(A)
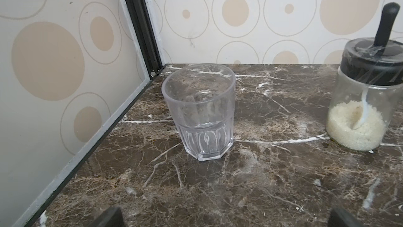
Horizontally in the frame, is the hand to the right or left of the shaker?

left

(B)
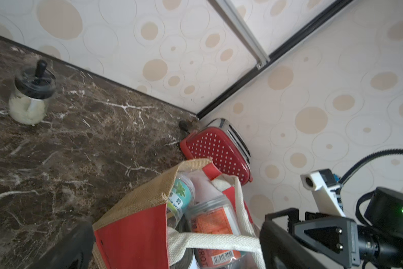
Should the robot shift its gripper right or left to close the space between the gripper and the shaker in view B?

left

